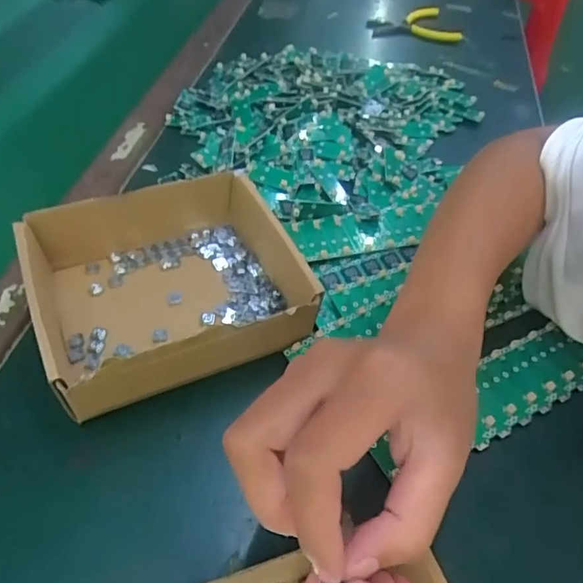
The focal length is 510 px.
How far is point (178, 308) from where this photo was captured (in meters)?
0.366

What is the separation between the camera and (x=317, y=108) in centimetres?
51.9

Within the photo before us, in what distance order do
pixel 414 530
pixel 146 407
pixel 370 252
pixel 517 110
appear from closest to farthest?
1. pixel 414 530
2. pixel 146 407
3. pixel 370 252
4. pixel 517 110

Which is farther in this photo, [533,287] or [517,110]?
[517,110]

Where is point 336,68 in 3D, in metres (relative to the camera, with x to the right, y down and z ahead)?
(0.053, -0.261, 0.597)

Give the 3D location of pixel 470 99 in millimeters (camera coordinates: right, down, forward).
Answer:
(205, -220, 582)

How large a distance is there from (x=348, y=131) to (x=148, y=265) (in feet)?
0.800

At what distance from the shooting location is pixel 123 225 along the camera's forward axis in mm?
384

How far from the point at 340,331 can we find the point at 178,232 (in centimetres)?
15.8

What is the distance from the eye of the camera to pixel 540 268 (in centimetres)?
36.9

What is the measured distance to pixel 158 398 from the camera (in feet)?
1.051

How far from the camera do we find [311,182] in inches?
18.14

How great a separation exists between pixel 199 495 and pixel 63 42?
74.9 cm

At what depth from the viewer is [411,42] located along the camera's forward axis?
0.697 metres

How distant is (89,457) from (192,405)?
0.066m

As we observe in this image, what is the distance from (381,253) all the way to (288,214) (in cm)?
8.6

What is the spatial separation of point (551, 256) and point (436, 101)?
0.957 ft

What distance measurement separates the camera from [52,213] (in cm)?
35.0

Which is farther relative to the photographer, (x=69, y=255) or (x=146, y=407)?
(x=69, y=255)

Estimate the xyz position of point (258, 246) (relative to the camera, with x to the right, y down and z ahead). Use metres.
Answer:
(-0.025, -0.035, 0.393)

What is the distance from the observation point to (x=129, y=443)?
30.8 centimetres

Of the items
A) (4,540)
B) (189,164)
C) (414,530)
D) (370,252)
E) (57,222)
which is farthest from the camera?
(189,164)
